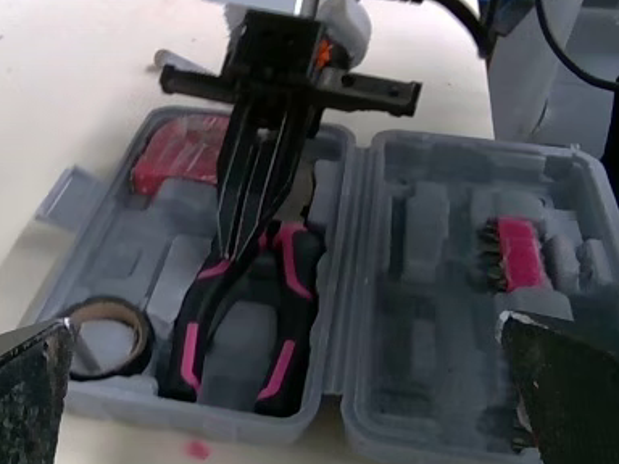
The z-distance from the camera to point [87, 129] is 38 centimeters.
